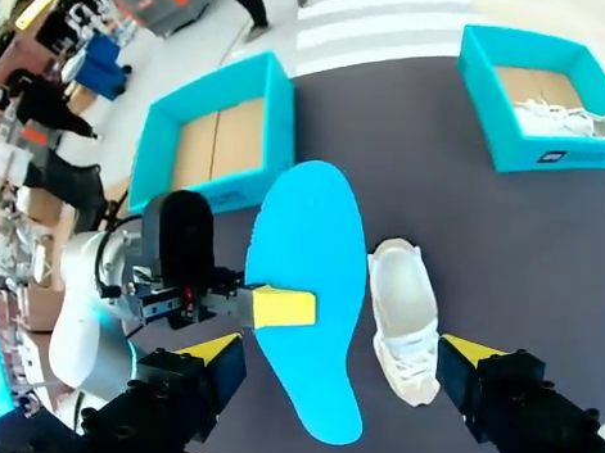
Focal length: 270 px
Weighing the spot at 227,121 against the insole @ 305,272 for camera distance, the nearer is the insole @ 305,272.
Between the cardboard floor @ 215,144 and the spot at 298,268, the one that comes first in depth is the spot at 298,268.
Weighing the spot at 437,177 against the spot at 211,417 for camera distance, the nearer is the spot at 211,417.
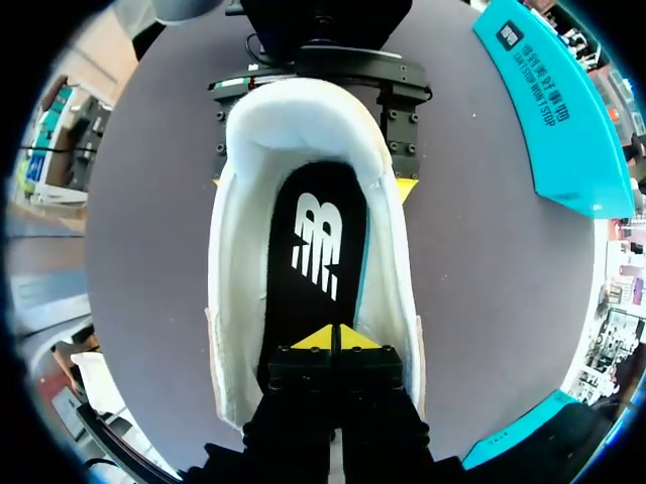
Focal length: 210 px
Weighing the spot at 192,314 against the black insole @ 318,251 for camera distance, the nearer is the black insole @ 318,251.
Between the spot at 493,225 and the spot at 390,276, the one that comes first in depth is the spot at 390,276.
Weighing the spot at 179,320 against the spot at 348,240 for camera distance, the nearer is the spot at 348,240.
